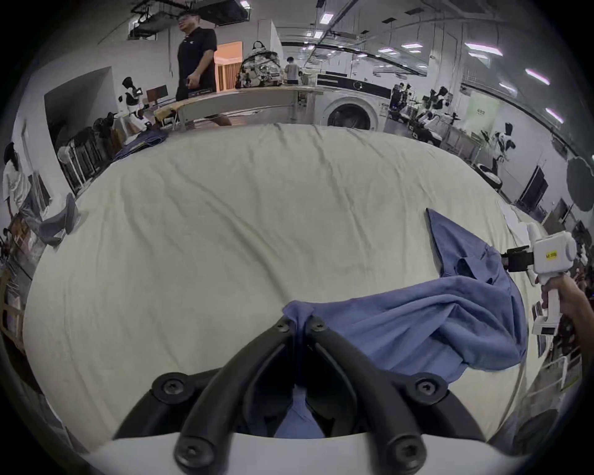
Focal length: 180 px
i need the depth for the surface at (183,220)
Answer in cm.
25.2cm
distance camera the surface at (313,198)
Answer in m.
0.306m
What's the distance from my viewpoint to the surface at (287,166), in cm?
37.9cm
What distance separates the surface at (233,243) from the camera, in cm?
23.1cm
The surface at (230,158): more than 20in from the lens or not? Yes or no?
no
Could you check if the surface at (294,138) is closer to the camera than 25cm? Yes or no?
no
